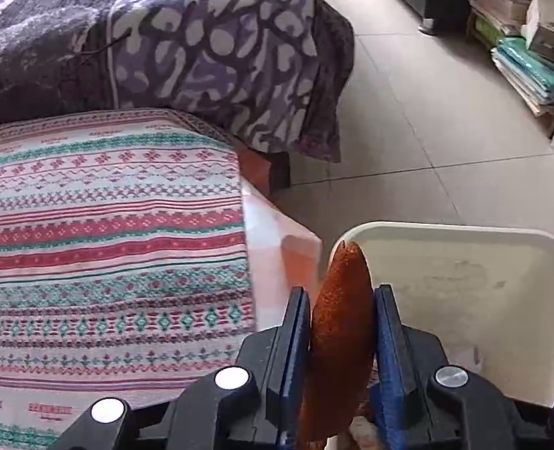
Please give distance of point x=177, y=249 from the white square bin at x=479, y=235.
Approximately 256 millimetres
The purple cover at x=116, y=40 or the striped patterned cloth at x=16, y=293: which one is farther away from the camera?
The purple cover
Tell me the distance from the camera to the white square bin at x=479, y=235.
Approximately 323 millimetres
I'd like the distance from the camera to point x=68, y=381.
Approximately 264 millimetres
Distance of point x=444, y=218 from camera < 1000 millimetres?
Yes
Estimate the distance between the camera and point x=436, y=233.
Approximately 328 millimetres
